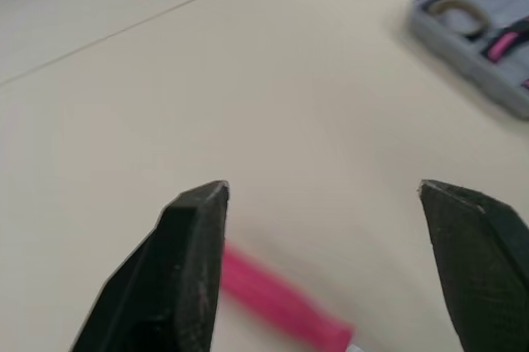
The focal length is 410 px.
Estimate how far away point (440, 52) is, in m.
0.290
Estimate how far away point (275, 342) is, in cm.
18.5
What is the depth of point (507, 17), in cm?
29.4
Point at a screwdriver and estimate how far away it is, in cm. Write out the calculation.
Pixel: (246, 282)
Endpoints: (317, 351), (338, 319)
Span in pixels = √((338 - 317)² + (351 - 319)²) = 38 px
Actual span ≈ 1.7 cm
Distance from the camera = focal length × actual span / span in pixels = 410 × 1.7 / 38 = 18.3 cm
